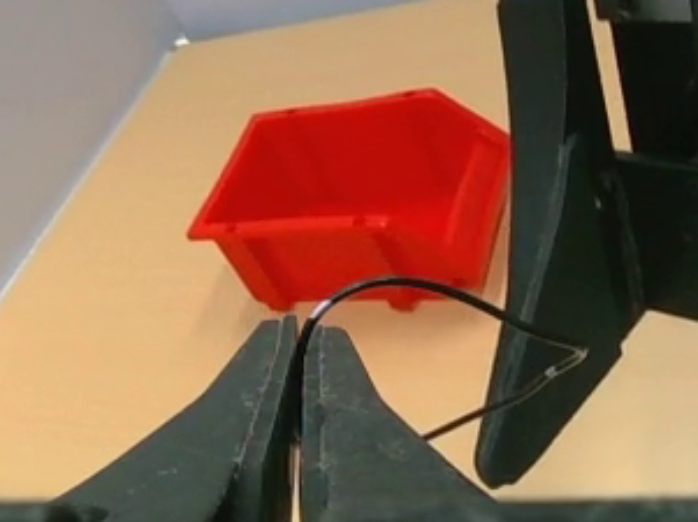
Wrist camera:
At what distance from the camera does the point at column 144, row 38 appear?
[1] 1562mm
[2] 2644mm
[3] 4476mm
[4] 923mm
[4]
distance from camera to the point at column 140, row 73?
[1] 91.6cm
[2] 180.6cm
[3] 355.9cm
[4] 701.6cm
[1]
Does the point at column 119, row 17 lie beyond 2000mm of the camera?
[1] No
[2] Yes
[1]
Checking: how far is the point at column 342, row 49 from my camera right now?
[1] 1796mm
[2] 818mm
[2]
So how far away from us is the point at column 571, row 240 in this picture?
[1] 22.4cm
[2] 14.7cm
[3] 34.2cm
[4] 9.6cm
[1]
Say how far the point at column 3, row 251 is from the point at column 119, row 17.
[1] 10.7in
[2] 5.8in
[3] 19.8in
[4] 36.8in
[1]
